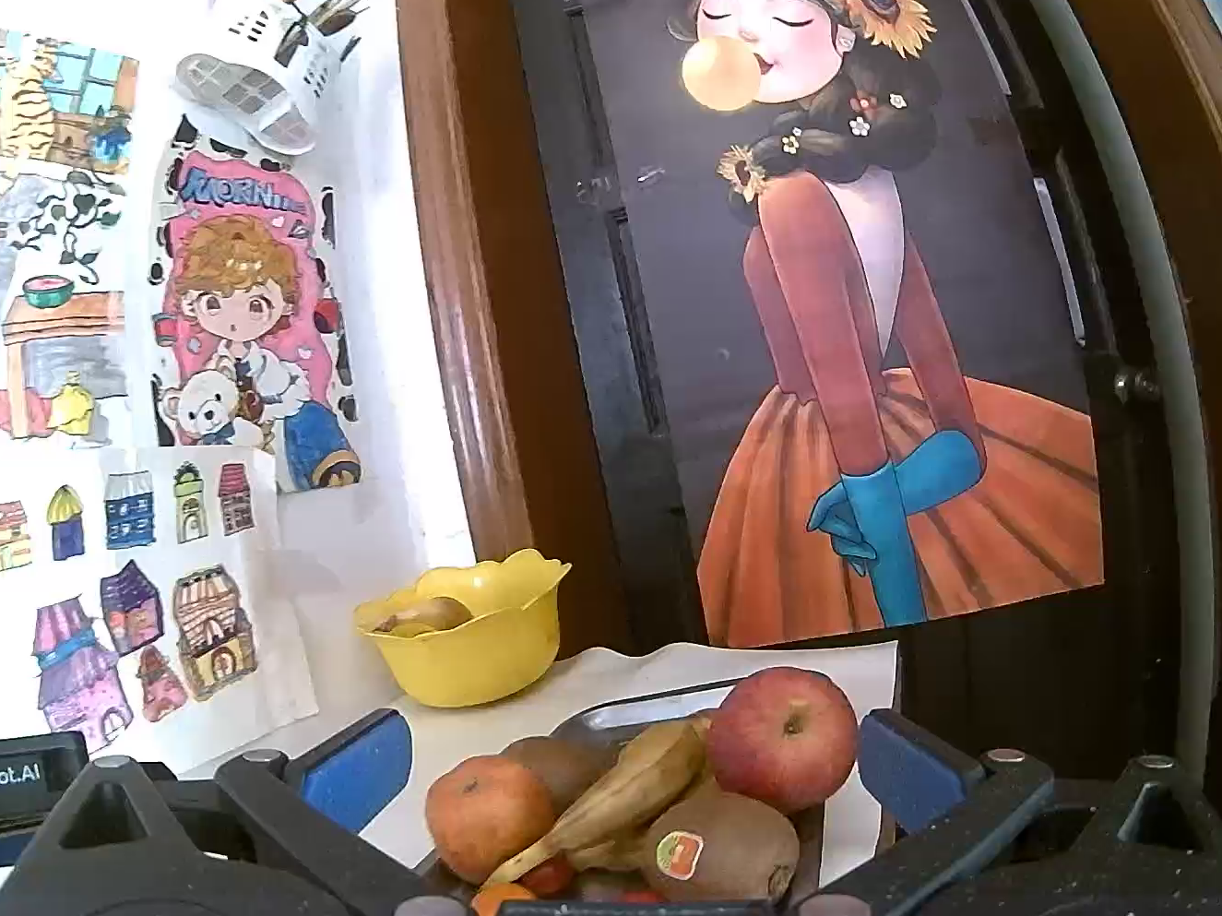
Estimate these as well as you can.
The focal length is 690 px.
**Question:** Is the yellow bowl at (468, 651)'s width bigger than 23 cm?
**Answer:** no

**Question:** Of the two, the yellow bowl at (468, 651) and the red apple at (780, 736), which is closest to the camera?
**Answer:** the red apple

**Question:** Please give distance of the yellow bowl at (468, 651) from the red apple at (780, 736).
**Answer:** ~365 mm

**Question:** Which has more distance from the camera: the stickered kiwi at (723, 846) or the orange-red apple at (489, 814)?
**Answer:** the orange-red apple

